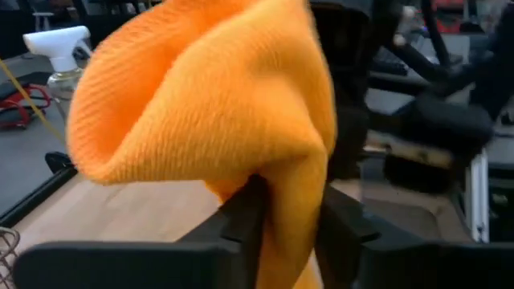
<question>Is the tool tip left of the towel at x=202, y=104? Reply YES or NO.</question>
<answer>NO</answer>
